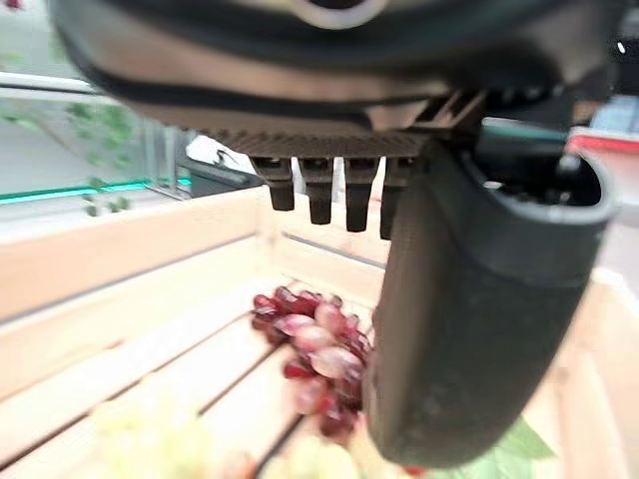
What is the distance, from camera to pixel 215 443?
8.14 inches

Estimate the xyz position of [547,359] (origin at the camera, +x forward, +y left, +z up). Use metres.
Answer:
(0.058, -0.040, -0.021)

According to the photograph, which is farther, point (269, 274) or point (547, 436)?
point (269, 274)

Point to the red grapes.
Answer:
(315, 344)

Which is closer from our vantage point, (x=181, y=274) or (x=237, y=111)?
(x=237, y=111)

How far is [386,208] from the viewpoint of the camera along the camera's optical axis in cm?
12.9

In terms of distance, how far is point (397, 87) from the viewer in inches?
1.91

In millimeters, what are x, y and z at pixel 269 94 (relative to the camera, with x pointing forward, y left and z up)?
(51, 11, 26)

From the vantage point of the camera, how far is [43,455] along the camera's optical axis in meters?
0.185

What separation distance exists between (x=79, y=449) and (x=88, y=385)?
0.059 metres

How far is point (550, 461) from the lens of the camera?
0.681ft

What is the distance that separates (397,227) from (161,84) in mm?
54

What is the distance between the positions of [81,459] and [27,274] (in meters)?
0.133

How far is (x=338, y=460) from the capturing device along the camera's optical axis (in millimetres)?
166

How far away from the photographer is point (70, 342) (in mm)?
248

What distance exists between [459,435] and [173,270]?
12.37 inches

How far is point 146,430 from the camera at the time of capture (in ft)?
0.683
